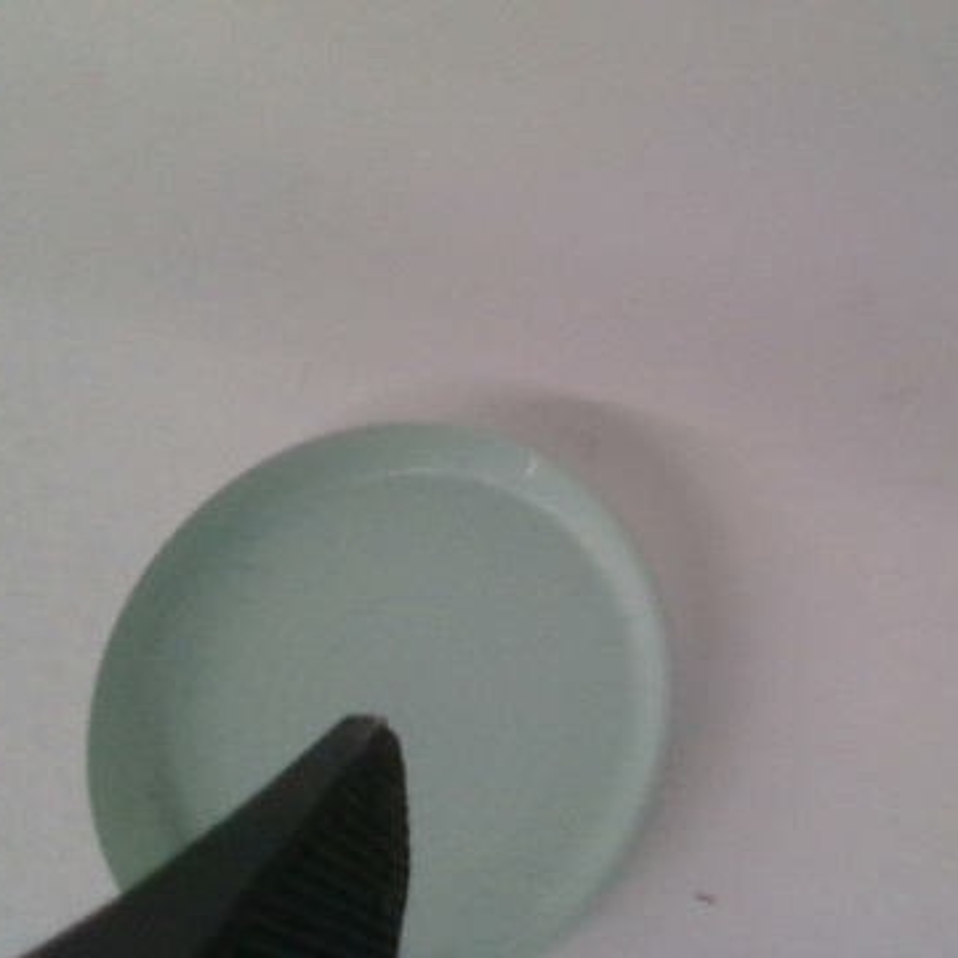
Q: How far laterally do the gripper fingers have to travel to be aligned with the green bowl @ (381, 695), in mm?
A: 97 to the left
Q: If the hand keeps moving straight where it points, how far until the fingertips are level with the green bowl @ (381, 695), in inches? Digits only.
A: 10.1
